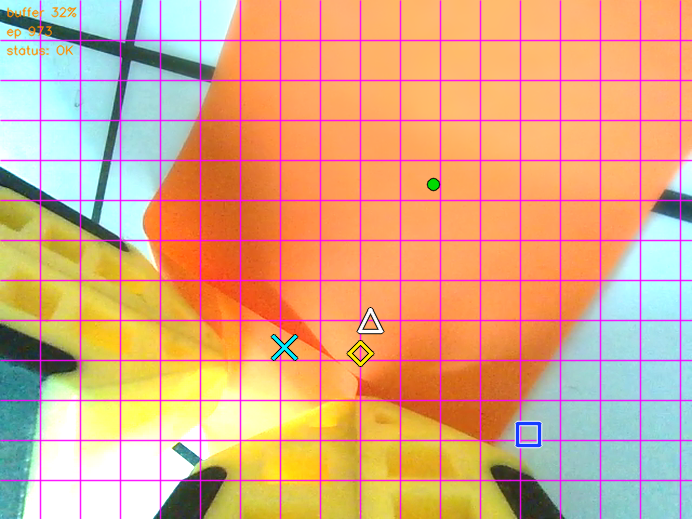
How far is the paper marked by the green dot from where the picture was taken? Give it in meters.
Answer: 0.085 m
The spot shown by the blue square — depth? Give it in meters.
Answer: 0.080 m
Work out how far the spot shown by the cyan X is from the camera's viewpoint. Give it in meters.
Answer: 0.103 m
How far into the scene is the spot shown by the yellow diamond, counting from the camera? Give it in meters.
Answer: 0.094 m
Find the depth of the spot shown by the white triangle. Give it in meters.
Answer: 0.093 m
